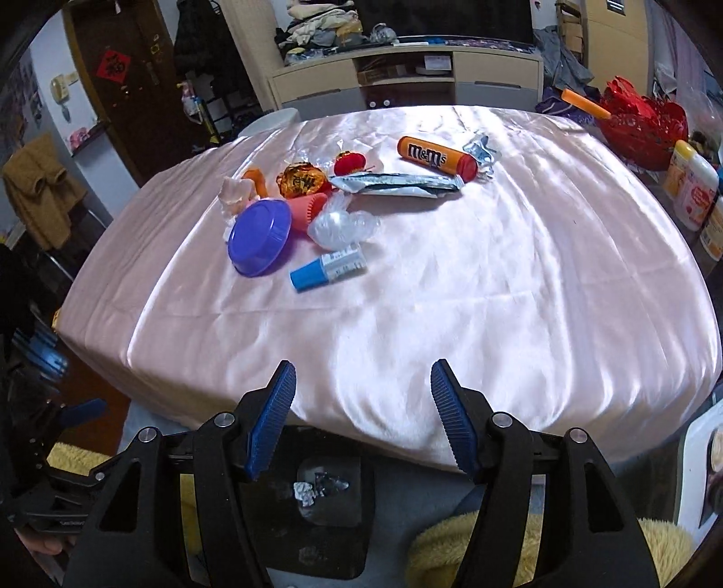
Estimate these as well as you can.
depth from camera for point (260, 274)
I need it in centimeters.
That's 23.3 centimeters.
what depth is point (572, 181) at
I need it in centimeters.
The depth is 23.4 centimeters.
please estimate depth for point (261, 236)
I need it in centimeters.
Depth: 21.9 centimeters.
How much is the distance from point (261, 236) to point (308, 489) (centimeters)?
approx 46.2 centimeters
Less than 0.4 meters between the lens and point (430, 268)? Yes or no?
Yes.
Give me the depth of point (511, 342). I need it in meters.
Roughly 0.153 meters.
